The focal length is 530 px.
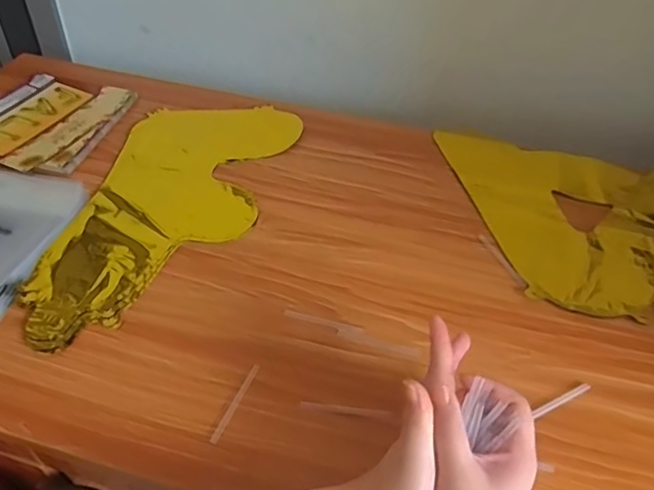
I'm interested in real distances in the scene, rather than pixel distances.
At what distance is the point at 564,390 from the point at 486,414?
0.163 meters

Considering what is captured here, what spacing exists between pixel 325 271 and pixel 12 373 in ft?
1.024

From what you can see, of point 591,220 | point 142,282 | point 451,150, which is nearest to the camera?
point 142,282

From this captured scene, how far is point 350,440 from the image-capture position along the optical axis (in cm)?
44.9

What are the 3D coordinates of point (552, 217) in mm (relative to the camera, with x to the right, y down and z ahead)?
(271, -34, 653)

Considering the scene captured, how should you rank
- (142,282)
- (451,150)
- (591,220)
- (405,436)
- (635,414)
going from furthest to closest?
(451,150)
(591,220)
(142,282)
(635,414)
(405,436)

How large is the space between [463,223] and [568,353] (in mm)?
189

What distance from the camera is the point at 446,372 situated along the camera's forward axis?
0.390m

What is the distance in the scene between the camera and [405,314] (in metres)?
0.540

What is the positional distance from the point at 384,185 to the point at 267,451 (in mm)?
368

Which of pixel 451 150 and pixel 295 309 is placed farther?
pixel 451 150

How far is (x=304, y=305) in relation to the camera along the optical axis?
0.535 m

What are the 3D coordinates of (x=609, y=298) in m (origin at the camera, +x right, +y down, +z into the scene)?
(0.293, 0.056, 0.567)

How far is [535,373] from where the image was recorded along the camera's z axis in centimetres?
50.1

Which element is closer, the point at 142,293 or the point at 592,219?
the point at 142,293

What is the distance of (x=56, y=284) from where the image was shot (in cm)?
52.3

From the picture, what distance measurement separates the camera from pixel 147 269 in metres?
0.553

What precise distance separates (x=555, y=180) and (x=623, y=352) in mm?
255

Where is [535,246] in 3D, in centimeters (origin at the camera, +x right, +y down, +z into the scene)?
(23.8, 0.2, 62.0)

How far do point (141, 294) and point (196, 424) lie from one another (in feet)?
0.508

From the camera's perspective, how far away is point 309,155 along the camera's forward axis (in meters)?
0.700

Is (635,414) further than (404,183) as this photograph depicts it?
No

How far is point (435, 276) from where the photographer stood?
574 mm
